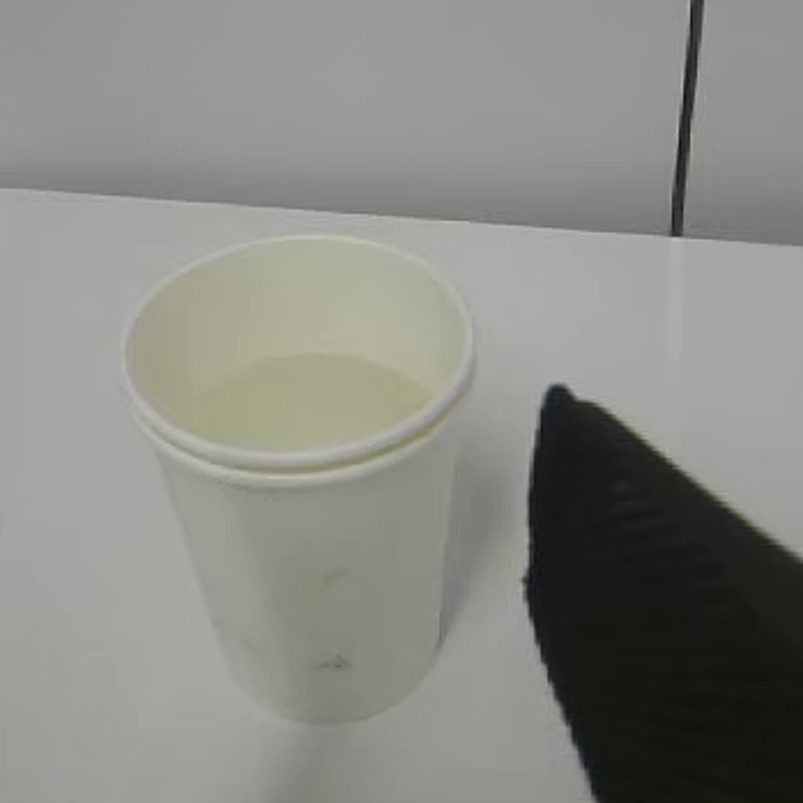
Input: What's the remaining forward stroke to the cup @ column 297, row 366? Measure in mm. Leave out the unit.
Output: 138
Input: In which lateral direction, left or right, does the cup sit relative to the gripper?
Output: right
